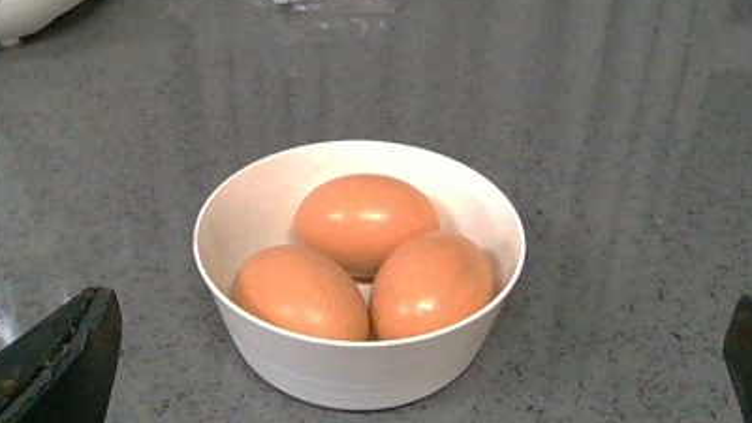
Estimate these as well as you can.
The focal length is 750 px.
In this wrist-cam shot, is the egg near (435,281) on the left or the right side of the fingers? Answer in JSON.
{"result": "right"}
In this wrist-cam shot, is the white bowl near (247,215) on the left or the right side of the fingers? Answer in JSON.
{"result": "left"}
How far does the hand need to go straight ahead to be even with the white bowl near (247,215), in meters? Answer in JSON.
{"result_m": 0.168}
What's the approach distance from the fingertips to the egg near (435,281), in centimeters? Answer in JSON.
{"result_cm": 12.0}
